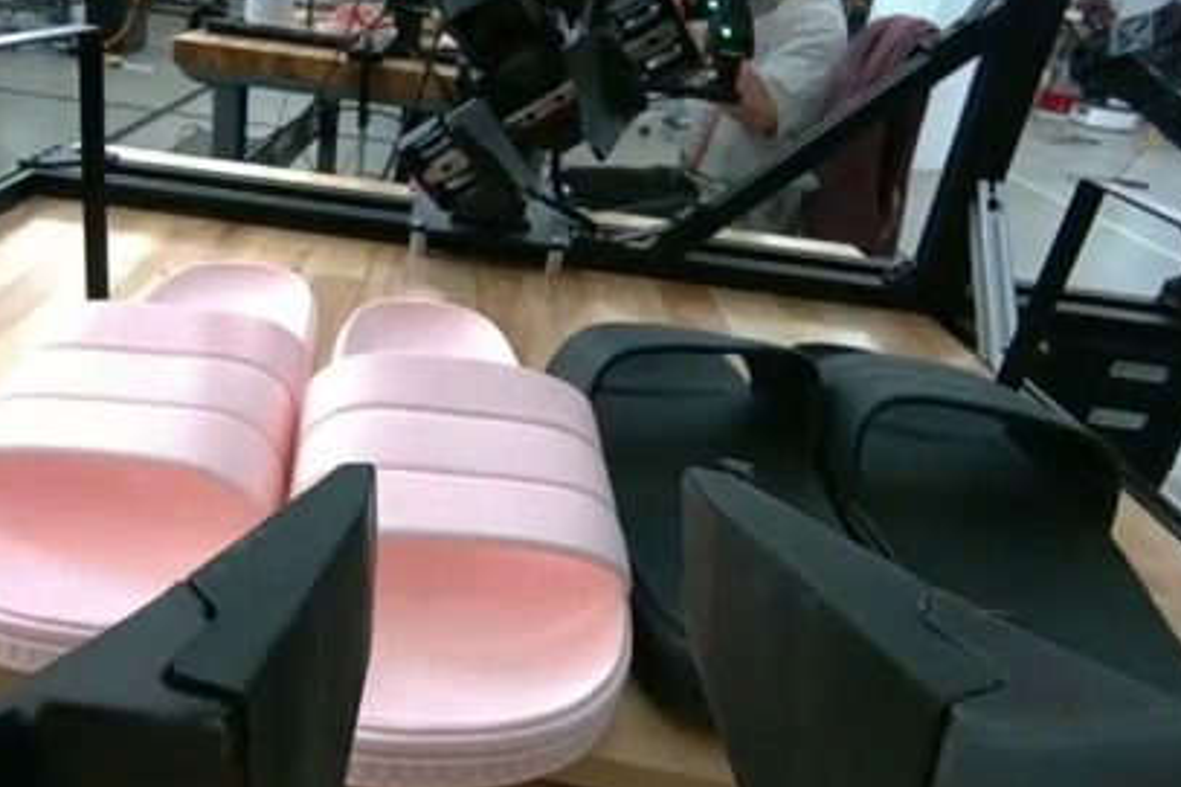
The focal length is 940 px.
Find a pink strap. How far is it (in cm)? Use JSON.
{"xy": [378, 381], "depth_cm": 27.2}
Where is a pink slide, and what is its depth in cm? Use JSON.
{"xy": [500, 564], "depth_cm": 23.4}
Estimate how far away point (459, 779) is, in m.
0.203
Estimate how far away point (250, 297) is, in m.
0.408
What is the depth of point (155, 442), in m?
0.258
